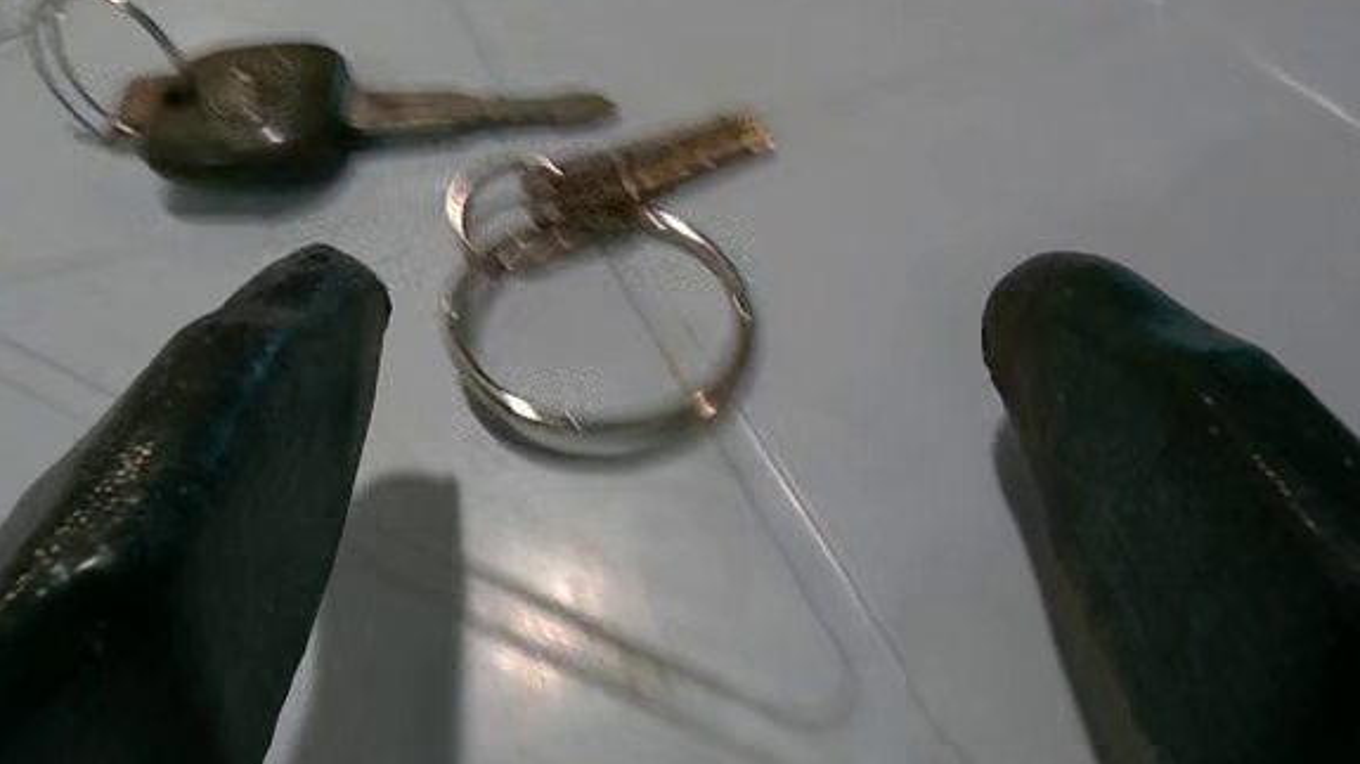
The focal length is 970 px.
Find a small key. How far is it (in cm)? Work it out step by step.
Position in the image: (254, 112)
Opposite edges: (117, 120), (608, 100)
Size in pixels = √((608 − 117)² + (120 − 100)²) = 491 px
Physical size ≈ 9.3 cm
Depth = focal length × physical size ÷ size in pixels = 970 × 9.3 ÷ 491 = 18.4 cm
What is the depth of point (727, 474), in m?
0.12
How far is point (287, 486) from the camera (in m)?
0.07
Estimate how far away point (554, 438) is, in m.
0.13
